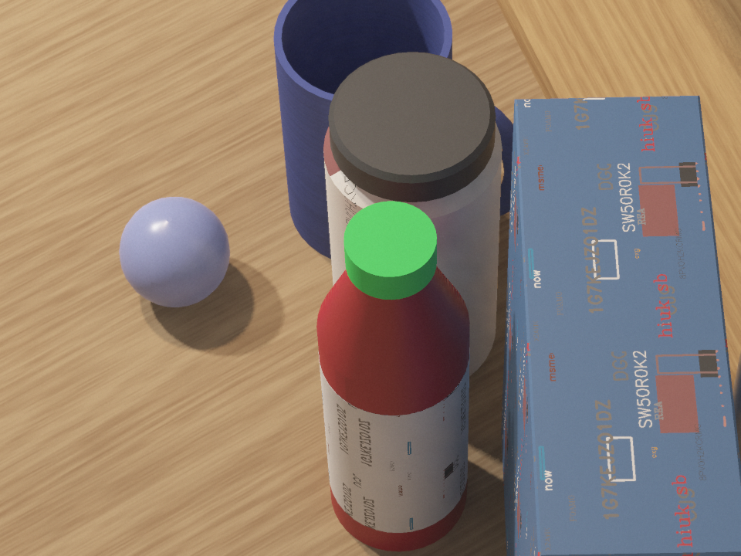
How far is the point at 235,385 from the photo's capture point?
0.90m

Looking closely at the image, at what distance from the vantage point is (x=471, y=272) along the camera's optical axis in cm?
83.2

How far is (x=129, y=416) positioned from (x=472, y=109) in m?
0.20

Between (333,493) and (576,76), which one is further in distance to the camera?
(576,76)

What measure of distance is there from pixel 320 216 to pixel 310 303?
0.04 metres

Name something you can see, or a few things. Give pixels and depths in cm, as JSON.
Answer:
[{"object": "bottle", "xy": [395, 383], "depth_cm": 75.8}]

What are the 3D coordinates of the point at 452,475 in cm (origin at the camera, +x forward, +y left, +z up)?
(82.6, -3.0, -7.2)

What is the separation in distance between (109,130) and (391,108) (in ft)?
0.70

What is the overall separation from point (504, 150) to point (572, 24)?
134 mm

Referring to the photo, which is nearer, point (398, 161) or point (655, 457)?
point (655, 457)

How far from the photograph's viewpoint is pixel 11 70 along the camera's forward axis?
993 mm

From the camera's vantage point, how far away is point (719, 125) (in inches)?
37.26

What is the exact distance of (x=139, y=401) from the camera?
0.90 metres

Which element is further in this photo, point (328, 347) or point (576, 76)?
point (576, 76)

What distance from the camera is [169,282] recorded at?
0.89 metres

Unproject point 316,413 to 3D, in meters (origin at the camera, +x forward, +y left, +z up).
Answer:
(0.890, 0.021, -0.053)

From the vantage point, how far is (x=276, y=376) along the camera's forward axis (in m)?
0.90

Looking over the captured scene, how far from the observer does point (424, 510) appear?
832mm
